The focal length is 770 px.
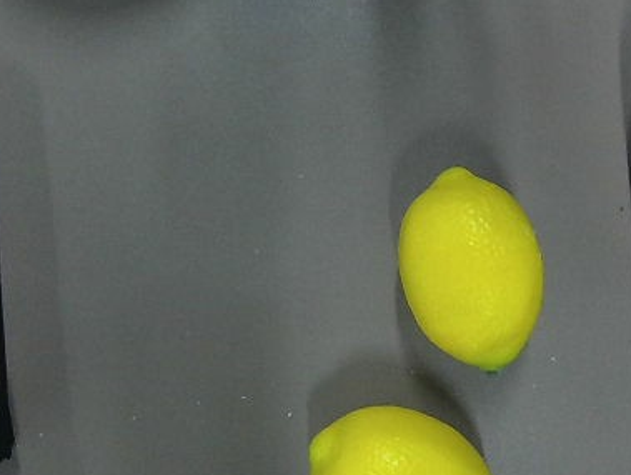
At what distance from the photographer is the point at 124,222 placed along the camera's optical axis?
0.392m

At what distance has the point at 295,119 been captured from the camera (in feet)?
1.287

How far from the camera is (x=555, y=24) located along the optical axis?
1.278 feet

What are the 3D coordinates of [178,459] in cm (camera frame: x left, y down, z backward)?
(6.7, 10.9, -38.5)

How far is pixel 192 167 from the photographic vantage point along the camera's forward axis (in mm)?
393

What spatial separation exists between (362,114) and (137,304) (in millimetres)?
148

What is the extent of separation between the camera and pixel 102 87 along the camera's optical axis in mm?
397

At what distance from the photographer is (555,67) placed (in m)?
0.388

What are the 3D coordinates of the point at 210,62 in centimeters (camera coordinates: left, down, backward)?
(5.3, -8.9, -39.5)

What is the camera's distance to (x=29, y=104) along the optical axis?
398mm

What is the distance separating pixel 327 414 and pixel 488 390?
8.1 centimetres

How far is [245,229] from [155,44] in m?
0.106

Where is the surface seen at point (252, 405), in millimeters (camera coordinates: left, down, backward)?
(31, 84, -385)

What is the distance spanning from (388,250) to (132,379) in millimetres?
143

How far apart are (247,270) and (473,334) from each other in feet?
0.398

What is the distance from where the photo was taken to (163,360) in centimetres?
38.8

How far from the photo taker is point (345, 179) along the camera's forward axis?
0.389m

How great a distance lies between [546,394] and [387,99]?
16.8 cm
